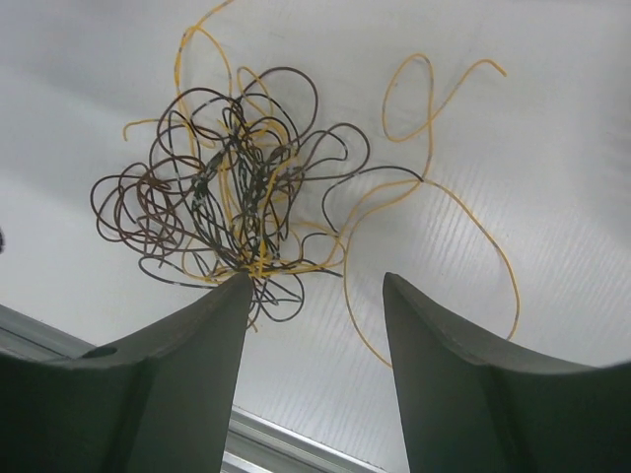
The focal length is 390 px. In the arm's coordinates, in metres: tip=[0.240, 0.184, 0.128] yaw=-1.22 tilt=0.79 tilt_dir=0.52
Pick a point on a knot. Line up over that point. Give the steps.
Knot: pixel (232, 202)
Going straight down, the gripper lands at: (347, 244)
Offset right in the image ≈ -0.085 m
Offset up in the image ≈ 0.031 m
Image right, in the arm's axes = (cos(yaw), sin(yaw)) = (cos(-1.22), sin(-1.22)) = (0.344, -0.939)
Image up, in the arm's axes = (-sin(yaw), cos(yaw)) = (0.939, 0.344)
Move = offset right × image right + offset up × image up = -0.085 × (0.344, -0.939) + 0.031 × (0.939, 0.344) = (0.000, 0.090) m
Goal = tip + move = (0.240, 0.184) + (0.000, 0.090) = (0.240, 0.274) m
Length of the move = √(0.000² + 0.090²) = 0.090 m
Lined up before moving (within 0.02 m)? 0.090 ≥ 0.02, so no
